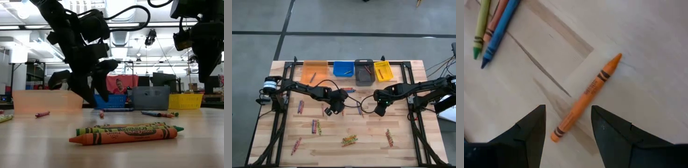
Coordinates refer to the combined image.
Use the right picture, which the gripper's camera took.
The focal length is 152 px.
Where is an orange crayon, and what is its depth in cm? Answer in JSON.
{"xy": [586, 97], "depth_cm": 12.5}
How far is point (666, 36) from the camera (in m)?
0.111
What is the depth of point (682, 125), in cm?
10.6
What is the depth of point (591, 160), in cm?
12.5
